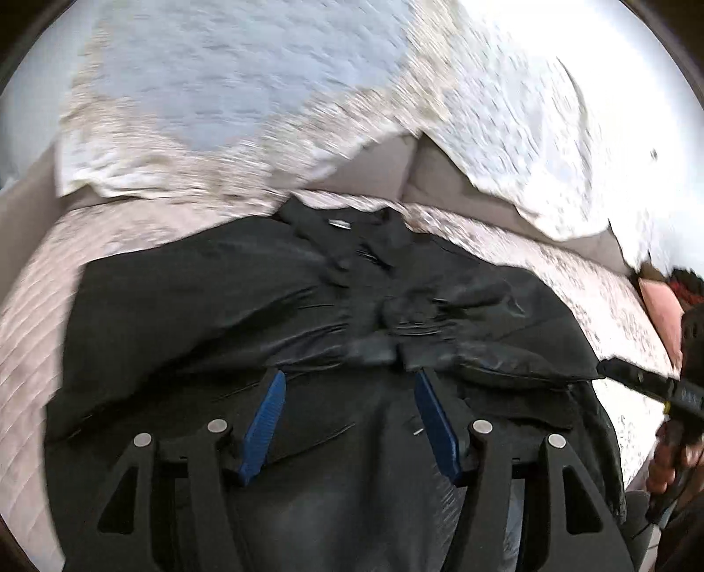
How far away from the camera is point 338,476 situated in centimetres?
13.7

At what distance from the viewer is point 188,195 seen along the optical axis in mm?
348

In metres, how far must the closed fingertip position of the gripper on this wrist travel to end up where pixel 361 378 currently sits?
0.064

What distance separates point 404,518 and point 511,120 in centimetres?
64.5

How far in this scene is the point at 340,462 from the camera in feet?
0.471

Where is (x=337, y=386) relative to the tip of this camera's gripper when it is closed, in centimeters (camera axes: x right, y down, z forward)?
(-0.7, 2.5, 5.0)

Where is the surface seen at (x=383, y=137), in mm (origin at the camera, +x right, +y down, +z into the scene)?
(61, -284, 402)

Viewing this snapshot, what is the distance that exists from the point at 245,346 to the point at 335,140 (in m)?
0.354

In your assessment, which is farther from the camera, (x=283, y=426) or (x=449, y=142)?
(x=449, y=142)

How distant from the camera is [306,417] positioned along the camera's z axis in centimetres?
16.0

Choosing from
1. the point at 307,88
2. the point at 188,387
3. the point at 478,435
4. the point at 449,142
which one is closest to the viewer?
the point at 478,435

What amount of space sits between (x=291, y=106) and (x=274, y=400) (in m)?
0.411

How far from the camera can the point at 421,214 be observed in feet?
1.481

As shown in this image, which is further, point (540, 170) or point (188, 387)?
point (540, 170)

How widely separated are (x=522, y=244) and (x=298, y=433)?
570 millimetres

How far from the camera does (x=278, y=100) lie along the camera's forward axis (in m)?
0.315

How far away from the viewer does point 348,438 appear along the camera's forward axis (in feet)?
0.514

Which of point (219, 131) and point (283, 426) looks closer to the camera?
point (283, 426)

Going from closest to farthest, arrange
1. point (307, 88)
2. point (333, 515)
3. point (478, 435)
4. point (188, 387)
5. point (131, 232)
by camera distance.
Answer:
point (478, 435) < point (333, 515) < point (188, 387) < point (131, 232) < point (307, 88)

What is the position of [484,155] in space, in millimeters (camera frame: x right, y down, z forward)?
(268, -284, 422)

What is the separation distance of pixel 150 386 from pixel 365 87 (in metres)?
0.476

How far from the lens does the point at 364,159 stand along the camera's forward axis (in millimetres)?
426

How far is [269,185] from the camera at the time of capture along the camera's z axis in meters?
0.393

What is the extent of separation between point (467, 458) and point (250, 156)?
0.432 m

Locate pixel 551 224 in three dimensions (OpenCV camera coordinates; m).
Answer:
(0.494, -0.186, 0.493)

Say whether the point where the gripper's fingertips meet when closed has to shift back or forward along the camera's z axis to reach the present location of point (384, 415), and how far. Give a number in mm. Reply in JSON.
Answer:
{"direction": "forward", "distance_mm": 41}

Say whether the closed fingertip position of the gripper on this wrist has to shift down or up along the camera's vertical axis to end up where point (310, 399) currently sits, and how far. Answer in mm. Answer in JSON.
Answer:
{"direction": "down", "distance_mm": 31}
